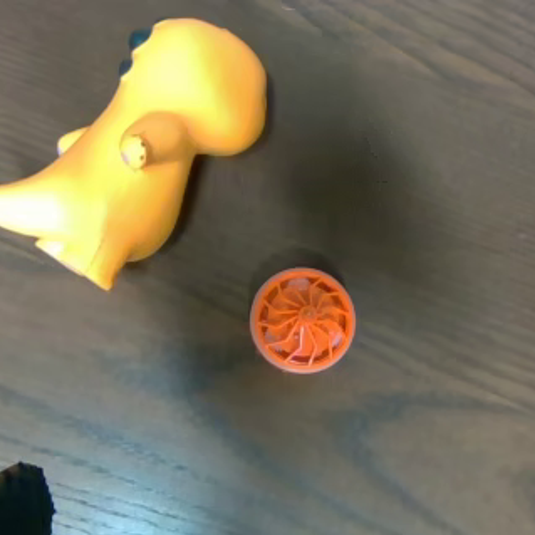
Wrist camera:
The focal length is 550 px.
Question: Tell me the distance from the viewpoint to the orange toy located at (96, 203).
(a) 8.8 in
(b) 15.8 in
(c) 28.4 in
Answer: (a)

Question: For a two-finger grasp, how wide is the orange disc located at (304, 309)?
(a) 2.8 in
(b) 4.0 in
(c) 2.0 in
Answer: (c)

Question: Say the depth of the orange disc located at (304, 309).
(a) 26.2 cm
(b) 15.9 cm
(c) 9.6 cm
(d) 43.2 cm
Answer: (a)

